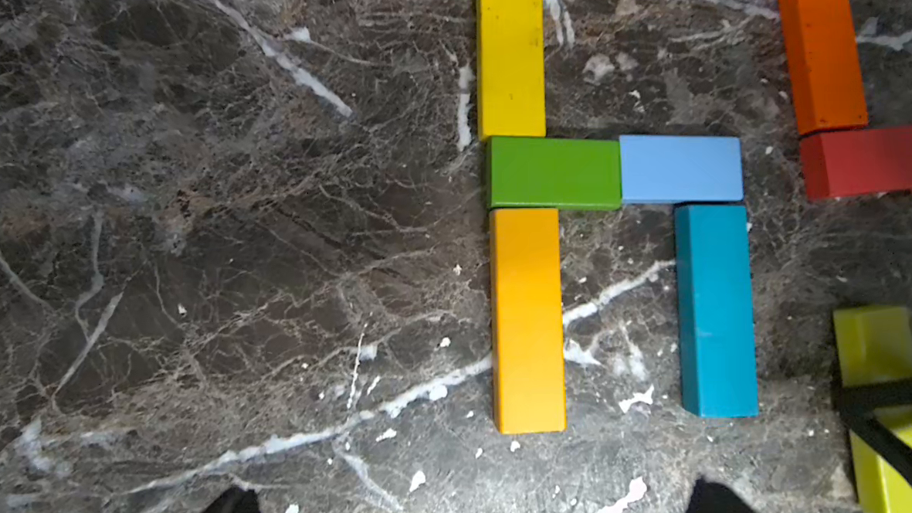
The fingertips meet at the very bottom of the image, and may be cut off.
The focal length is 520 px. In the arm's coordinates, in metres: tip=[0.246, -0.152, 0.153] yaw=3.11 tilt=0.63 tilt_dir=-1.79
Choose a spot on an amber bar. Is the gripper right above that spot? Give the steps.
Amber bar: at (527, 320)
Going straight down, the gripper lands at: (424, 380)
Gap right in the image ≈ 0.044 m
Gap up in the image ≈ 0.024 m
Image right, in the arm's axes = (cos(yaw), sin(yaw)) = (cos(3.11), sin(3.11)) = (-1.000, 0.032)
Image up, in the arm's axes = (-sin(yaw), cos(yaw)) = (-0.032, -1.000)
Move = gap right × image right + gap up × image up = 0.044 × (-1.000, 0.032) + 0.024 × (-0.032, -1.000) = (-0.045, -0.023) m
New position = tip + move = (0.246, -0.152) + (-0.045, -0.023) = (0.201, -0.175) m
Length of the move = √((-0.045)² + (-0.023)²) = 0.051 m
Lined up (within 0.02 m)? 0.051 ≥ 0.02, so no
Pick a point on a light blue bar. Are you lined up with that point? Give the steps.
Light blue bar: at (679, 168)
Going straight down, the gripper lands at: (424, 380)
Gap right in the image ≈ 0.118 m
Gap up in the image ≈ 0.090 m
Image right, in the arm's axes = (cos(yaw), sin(yaw)) = (cos(3.11), sin(3.11)) = (-1.000, 0.032)
Image up, in the arm's axes = (-sin(yaw), cos(yaw)) = (-0.032, -1.000)
Move = gap right × image right + gap up × image up = 0.118 × (-1.000, 0.032) + 0.090 × (-0.032, -1.000) = (-0.121, -0.086) m
New position = tip + move = (0.246, -0.152) + (-0.121, -0.086) = (0.125, -0.238) m
Length of the move = √((-0.121)² + (-0.086)²) = 0.148 m
Lined up (within 0.02 m)? 0.148 ≥ 0.02, so no
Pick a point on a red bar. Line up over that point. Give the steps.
Red bar: at (865, 162)
Going straight down, the gripper lands at: (424, 380)
Gap right in the image ≈ 0.215 m
Gap up in the image ≈ 0.095 m
Image right, in the arm's axes = (cos(yaw), sin(yaw)) = (cos(3.11), sin(3.11)) = (-1.000, 0.032)
Image up, in the arm's axes = (-sin(yaw), cos(yaw)) = (-0.032, -1.000)
Move = gap right × image right + gap up × image up = 0.215 × (-1.000, 0.032) + 0.095 × (-0.032, -1.000) = (-0.218, -0.088) m
New position = tip + move = (0.246, -0.152) + (-0.218, -0.088) = (0.028, -0.240) m
Length of the move = √((-0.218)² + (-0.088)²) = 0.235 m
Lined up to begin with (within 0.02 m)? 0.235 ≥ 0.02, so no
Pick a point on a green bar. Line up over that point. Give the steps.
Green bar: at (555, 173)
Going straight down, the gripper lands at: (424, 380)
Gap right in the image ≈ 0.057 m
Gap up in the image ≈ 0.086 m
Image right, in the arm's axes = (cos(yaw), sin(yaw)) = (cos(3.11), sin(3.11)) = (-1.000, 0.032)
Image up, in the arm's axes = (-sin(yaw), cos(yaw)) = (-0.032, -1.000)
Move = gap right × image right + gap up × image up = 0.057 × (-1.000, 0.032) + 0.086 × (-0.032, -1.000) = (-0.060, -0.084) m
New position = tip + move = (0.246, -0.152) + (-0.060, -0.084) = (0.186, -0.236) m
Length of the move = √((-0.060)² + (-0.084)²) = 0.103 m
Lined up to begin with (within 0.02 m)? 0.103 ≥ 0.02, so no
